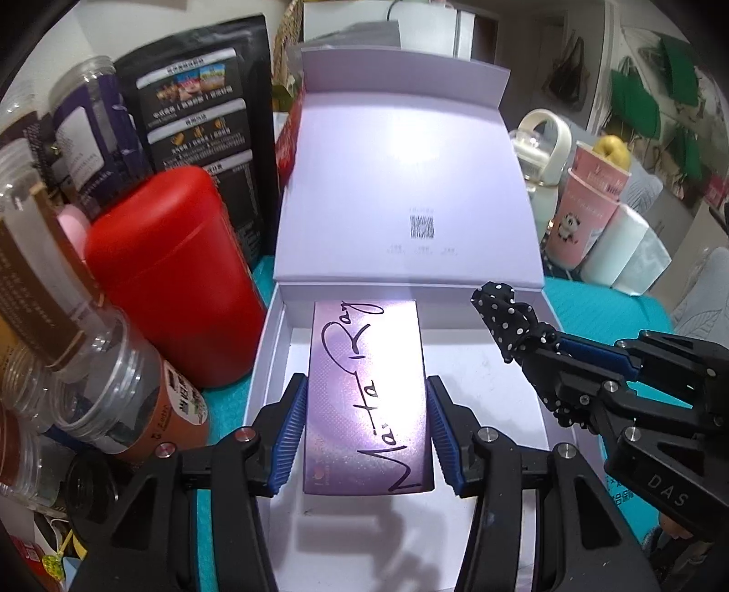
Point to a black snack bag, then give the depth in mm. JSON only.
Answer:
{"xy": [201, 105], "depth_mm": 154}

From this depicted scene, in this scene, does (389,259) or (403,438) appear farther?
(389,259)

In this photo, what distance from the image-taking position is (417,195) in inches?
8.42

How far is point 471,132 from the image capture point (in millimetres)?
230

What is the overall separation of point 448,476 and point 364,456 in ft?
0.11

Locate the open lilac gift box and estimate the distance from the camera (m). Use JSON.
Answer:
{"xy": [410, 201], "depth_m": 0.213}

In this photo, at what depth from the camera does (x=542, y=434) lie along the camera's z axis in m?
0.18

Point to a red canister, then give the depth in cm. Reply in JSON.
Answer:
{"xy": [169, 273], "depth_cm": 12.5}

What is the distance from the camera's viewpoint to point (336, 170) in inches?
8.51

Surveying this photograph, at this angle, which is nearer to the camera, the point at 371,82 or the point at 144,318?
the point at 144,318

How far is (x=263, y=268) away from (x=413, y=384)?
0.23m

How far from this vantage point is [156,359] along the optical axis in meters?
0.13

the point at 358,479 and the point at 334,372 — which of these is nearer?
the point at 358,479

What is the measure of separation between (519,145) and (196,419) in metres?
0.39

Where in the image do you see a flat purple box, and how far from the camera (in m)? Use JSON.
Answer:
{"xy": [368, 392], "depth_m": 0.110}

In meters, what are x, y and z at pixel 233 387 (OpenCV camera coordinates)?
(-0.107, 0.065, 0.207)

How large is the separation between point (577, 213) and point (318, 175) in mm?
317

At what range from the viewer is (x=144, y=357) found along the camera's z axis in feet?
0.39

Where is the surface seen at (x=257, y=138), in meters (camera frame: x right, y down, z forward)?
(-0.093, -0.149, 0.201)

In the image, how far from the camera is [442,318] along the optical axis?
0.23 metres

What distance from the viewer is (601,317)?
0.829ft
